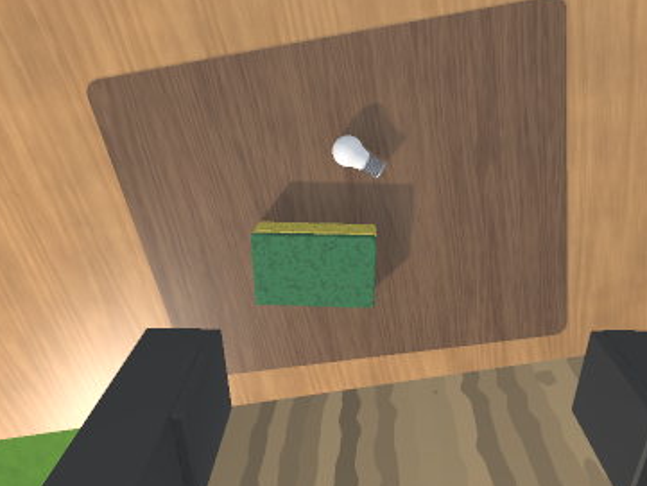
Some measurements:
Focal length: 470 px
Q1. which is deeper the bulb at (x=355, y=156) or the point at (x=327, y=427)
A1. the point at (x=327, y=427)

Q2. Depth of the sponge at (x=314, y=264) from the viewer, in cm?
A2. 36.9 cm

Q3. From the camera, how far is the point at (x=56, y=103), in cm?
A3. 36.3 cm

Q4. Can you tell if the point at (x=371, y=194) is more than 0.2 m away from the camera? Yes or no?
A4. yes

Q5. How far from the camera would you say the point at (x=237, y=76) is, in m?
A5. 0.342 m

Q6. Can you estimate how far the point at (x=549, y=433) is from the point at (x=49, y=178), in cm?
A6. 71.2 cm

